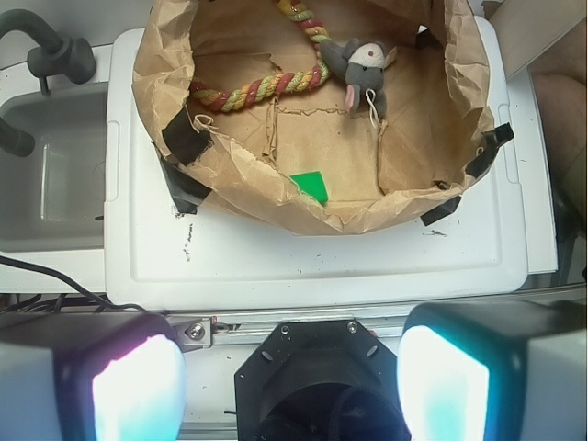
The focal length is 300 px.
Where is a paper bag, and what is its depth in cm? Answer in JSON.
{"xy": [387, 176], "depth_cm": 28.9}
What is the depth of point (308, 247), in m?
0.29
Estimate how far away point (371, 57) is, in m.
0.26
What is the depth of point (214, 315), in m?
0.29
